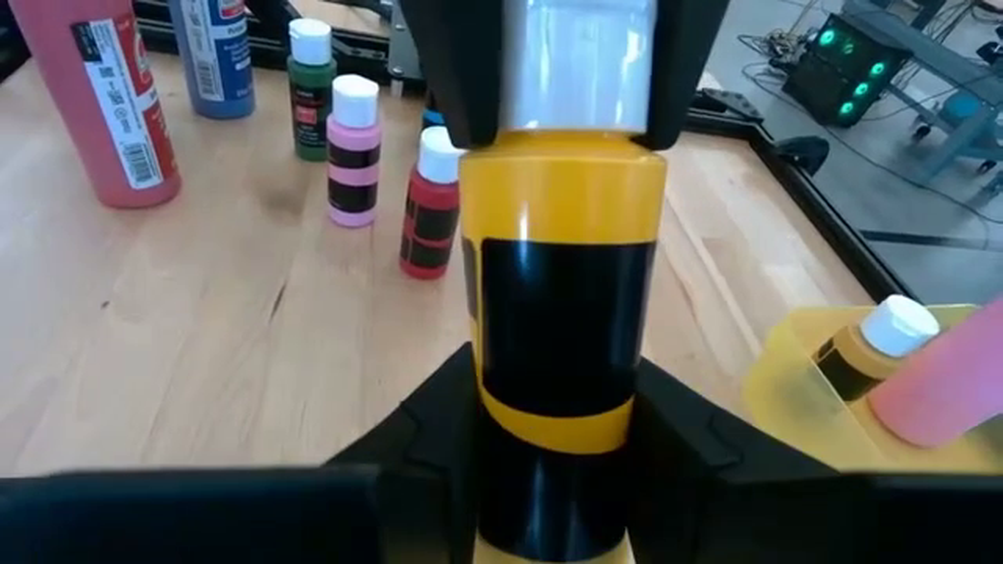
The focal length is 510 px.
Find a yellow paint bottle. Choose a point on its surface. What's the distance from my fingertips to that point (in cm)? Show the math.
Where the fingertips would meet: at (548, 365), depth ≈ 10.9 cm
Yellow paint bottle: at (561, 187), depth ≈ 6.9 cm
Forward = object depth - fingertip depth = 6.9 - 10.9 = -4.0 cm
Right of the fingertips ≈ -0.2 cm
Down from the fingertips ≈ -3.1 cm
Distance = √(forward² + right² + down²) = √((-4.0)² + (-0.2)² + (-3.1)²) = 5.1 cm
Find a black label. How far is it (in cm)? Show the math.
Location: (350, 198)
Edges: (330, 195), (375, 199)
Apparent size = √((375 - 330)² + (199 - 195)²) = 45 px
True size ≈ 3.0 cm
Distance from the camera = focal length · true size / apparent size = 510 · 3.0 / 45 = 34.0 cm
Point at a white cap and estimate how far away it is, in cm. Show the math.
Location: (900, 326)
Edges: (874, 349), (923, 305)
Apparent size = √((923 - 874)² + (349 - 305)²) = 66 px
True size ≈ 3.4 cm
Distance from the camera = focal length · true size / apparent size = 510 · 3.4 / 66 = 26.3 cm
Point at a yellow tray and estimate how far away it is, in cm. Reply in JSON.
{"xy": [800, 409], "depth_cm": 28.2}
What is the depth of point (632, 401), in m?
0.082
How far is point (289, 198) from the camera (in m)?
0.368
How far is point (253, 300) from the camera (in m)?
0.301
